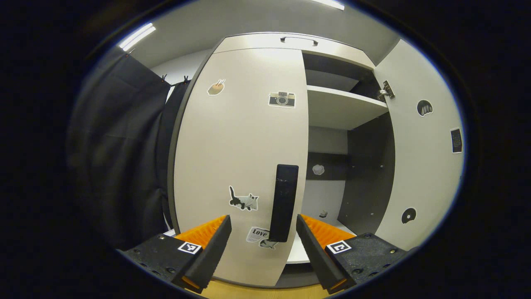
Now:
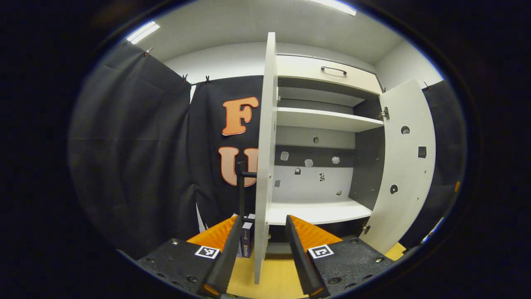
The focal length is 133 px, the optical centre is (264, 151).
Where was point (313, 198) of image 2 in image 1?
hidden
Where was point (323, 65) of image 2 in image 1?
[288, 36]
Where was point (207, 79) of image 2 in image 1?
[185, 79]
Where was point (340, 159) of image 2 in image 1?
[326, 168]
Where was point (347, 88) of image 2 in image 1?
[321, 59]
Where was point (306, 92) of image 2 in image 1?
hidden
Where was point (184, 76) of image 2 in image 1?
[163, 76]
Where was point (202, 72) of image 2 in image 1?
[183, 73]
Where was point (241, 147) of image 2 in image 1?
hidden
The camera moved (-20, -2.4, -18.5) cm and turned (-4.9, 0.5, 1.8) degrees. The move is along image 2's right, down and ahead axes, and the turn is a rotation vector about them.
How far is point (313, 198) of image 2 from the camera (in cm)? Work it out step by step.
Match in image 1: hidden, so can't triangulate
Estimated depth ≈ 72.3 cm
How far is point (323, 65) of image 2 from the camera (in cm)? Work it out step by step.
Match in image 1: (288, 36)
Lens distortion: too large to triangulate
Estimated depth ≈ 41.0 cm
